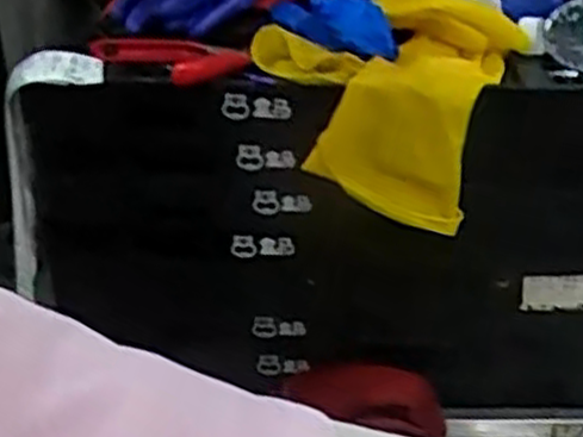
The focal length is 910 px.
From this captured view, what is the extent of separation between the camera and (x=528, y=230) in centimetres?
74.1

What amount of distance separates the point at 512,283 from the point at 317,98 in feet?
0.755

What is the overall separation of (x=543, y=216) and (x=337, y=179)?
0.174 meters

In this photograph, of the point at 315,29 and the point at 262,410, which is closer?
the point at 262,410

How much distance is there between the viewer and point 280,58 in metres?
0.748

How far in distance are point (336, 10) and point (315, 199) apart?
0.162 m

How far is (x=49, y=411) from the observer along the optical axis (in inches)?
8.30

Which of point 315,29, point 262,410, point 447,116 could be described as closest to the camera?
point 262,410

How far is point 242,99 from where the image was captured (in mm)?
701

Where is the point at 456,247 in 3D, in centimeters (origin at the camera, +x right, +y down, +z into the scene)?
(13.7, 2.4, 74.8)

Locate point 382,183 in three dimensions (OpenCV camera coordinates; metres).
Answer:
(0.071, -0.027, 0.705)

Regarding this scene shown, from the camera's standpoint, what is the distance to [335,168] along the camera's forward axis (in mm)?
703

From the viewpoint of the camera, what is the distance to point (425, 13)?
75.6 cm

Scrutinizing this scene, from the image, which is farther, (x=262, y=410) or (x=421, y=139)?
(x=421, y=139)

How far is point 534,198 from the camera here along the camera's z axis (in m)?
0.726

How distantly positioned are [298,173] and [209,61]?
4.48 inches

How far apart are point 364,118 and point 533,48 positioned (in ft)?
0.646

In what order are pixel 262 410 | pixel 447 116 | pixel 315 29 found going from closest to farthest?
pixel 262 410 → pixel 447 116 → pixel 315 29

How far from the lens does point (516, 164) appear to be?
2.339 feet

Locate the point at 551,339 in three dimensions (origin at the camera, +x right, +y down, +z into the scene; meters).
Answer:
(0.227, 0.107, 0.778)

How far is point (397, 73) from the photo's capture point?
2.295ft

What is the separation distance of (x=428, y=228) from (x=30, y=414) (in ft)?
1.743
